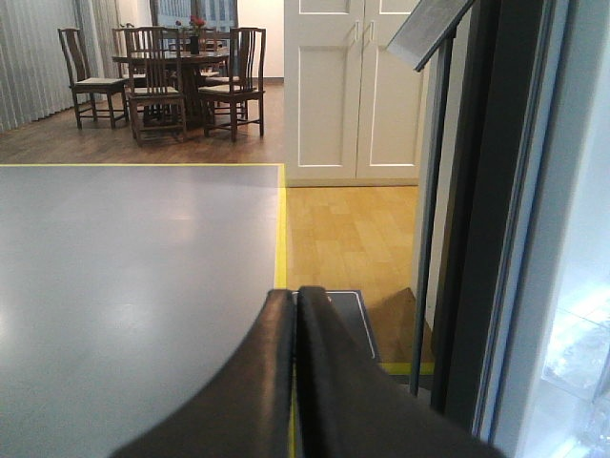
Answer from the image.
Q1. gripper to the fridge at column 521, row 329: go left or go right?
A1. right

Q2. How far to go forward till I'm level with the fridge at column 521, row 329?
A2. about 28.4 cm

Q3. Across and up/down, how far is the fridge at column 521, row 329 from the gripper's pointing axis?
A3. 23.3 cm right, then 20.6 cm down

